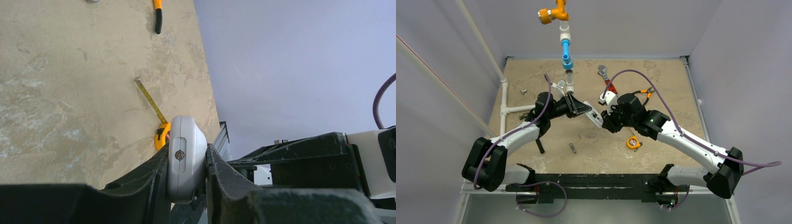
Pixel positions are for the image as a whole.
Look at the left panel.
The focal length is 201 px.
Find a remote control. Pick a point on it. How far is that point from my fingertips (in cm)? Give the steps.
Where the fingertips would meet: at (190, 146), depth ≈ 14.8 cm
Remote control: at (186, 149), depth ≈ 10.8 cm
Forward = object depth − fingertip depth = 10.8 − 14.8 = -4.0 cm
Right of the fingertips ≈ 0.0 cm
Down from the fingertips ≈ -0.5 cm
Distance = √(forward² + right² + down²) = √((-4.0)² + 0.0² + (-0.5)²) = 4.0 cm
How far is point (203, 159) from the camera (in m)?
0.115
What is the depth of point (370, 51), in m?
0.585
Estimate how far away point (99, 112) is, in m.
0.286
